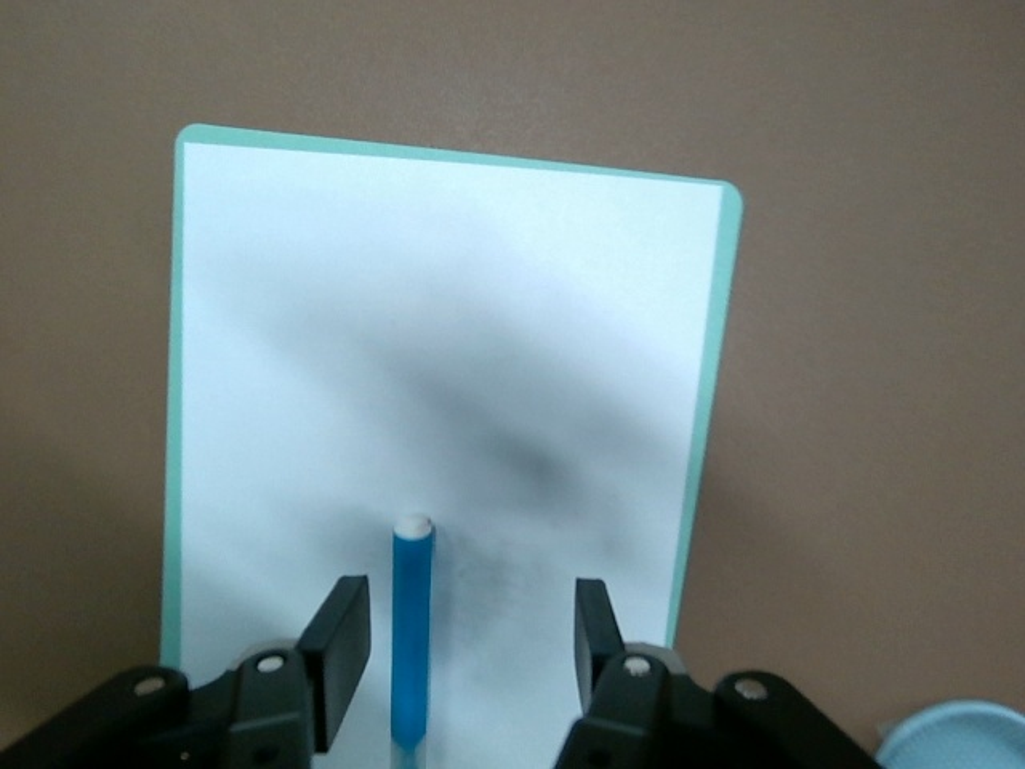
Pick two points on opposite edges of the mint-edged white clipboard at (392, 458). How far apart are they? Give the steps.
Actual span ≈ 22.2 cm
Edges: (169, 435), (697, 490)
Span in the image = √((697 − 169)² + (490 − 435)²) = 531 px
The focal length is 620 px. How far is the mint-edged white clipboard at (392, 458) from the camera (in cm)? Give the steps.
Distance = focal length × actual span ÷ span in the image = 620 × 22.2 ÷ 531 = 25.9 cm
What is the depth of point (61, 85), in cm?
24.1
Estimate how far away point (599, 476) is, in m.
0.256
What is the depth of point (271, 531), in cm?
26.2
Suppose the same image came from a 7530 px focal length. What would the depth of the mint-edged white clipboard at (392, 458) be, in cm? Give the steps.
Distance = focal length × actual span ÷ span in the image = 7530 × 22.2 ÷ 531 = 314.8 cm
